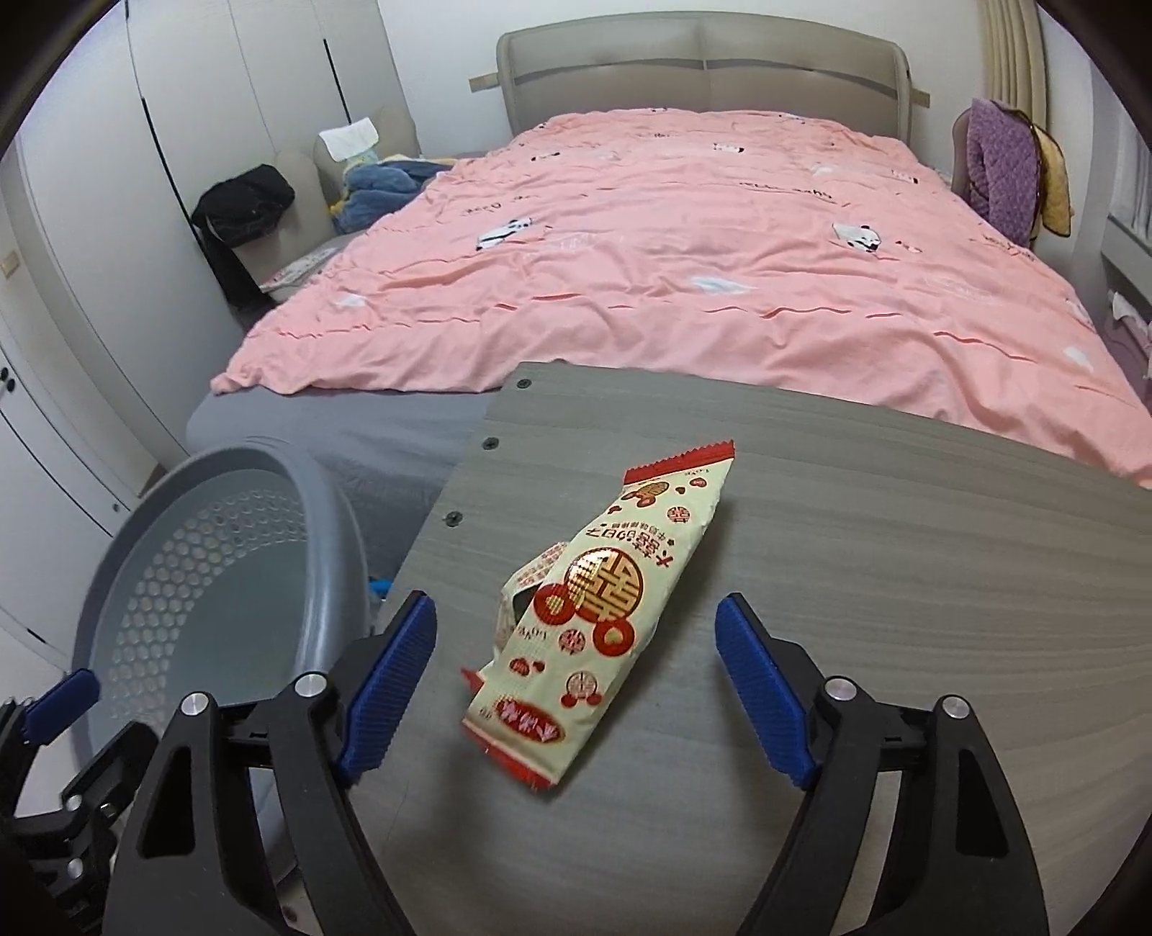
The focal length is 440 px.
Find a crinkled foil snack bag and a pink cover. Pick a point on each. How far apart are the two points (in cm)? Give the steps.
Crinkled foil snack bag: pixel (561, 664), depth ≈ 11.2 cm
Pink cover: pixel (682, 245), depth ≈ 51.2 cm
Offset across the image ≈ 38.9 cm
Depth offset = 51.2 − 11.2 = 40.0 cm
Distance = √(offset across the image² + depth offset²) = √(38.9² + 40.0²) = 55.8 cm
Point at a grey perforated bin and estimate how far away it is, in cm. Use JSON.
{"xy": [234, 583], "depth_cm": 26.6}
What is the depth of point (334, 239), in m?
1.209
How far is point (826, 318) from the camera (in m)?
0.361
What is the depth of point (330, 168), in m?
1.258
